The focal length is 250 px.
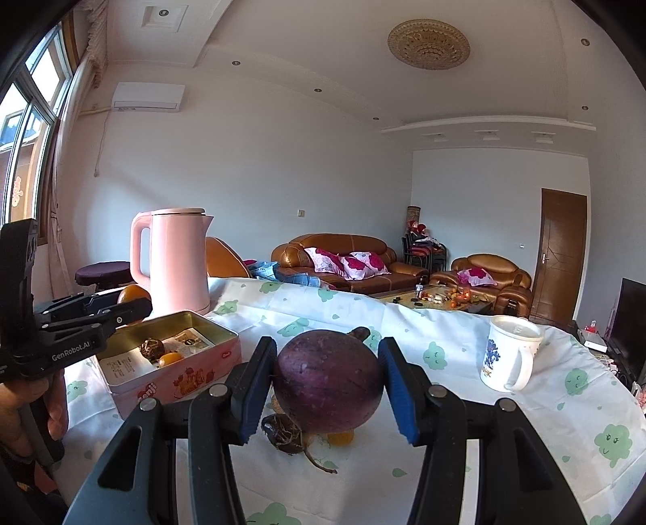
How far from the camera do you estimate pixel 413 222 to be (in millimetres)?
4339

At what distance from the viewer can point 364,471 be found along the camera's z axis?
16.8cm

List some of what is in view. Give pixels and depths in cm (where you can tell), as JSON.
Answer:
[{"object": "ornate ceiling medallion", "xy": [428, 43]}, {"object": "wooden door", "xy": [561, 250]}, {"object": "mug", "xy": [509, 360], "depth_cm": 26.1}, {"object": "pink kettle", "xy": [174, 259], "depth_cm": 42.5}, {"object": "low coffee table", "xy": [448, 299], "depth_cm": 189.3}, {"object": "wall air conditioner", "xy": [147, 97]}]

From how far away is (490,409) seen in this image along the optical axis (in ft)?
0.21

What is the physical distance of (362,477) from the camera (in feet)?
0.53

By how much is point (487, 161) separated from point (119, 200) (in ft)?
17.12

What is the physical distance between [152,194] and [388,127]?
3715mm

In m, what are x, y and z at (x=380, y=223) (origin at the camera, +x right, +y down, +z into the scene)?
(0.915, -0.931, 4.060)

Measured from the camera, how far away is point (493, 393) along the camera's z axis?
269 mm

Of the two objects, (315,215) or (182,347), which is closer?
(182,347)

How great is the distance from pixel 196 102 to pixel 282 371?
3003 mm

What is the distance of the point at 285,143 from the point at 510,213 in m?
3.59

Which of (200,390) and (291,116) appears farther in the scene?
(291,116)

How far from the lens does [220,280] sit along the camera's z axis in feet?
1.94

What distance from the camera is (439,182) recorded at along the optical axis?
159.80 inches

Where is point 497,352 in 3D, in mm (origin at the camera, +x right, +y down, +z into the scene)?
(242, 106, 279)

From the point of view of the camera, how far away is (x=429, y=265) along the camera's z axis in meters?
3.81

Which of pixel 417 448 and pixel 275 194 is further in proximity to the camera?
pixel 275 194
